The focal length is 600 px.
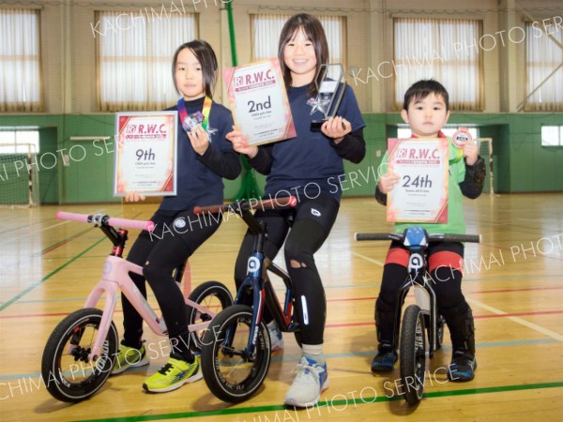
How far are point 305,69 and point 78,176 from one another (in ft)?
55.5

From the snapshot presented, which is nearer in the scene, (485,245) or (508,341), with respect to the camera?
(508,341)

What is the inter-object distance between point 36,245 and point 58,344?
20.0 feet

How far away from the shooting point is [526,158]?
20.5m

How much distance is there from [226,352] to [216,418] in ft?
0.78

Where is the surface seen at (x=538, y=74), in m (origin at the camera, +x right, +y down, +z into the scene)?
(8.45, -4.49, 19.91)

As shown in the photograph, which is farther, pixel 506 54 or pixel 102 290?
pixel 506 54

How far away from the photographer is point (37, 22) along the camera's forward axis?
1745cm

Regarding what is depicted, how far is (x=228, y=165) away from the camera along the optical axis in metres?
2.57

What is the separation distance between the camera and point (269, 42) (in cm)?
1814

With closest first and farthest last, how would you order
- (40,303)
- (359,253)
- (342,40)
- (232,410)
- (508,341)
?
(232,410), (508,341), (40,303), (359,253), (342,40)

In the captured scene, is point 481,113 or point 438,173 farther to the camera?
point 481,113

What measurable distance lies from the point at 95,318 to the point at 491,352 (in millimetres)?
1857

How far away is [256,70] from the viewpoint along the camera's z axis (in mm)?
2354

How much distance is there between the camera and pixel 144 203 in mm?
18375

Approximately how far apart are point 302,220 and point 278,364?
783 millimetres

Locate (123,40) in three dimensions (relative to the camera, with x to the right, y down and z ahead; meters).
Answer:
(-4.62, -4.97, 17.66)

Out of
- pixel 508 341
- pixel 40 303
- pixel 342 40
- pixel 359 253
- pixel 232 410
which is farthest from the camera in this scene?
pixel 342 40

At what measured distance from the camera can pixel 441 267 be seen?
256 centimetres

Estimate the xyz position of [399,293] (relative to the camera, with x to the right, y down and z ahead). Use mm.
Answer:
(470, 331, 2412)

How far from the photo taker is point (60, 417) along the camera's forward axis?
2.22m

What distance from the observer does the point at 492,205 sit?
14844mm

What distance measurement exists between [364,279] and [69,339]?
306 centimetres
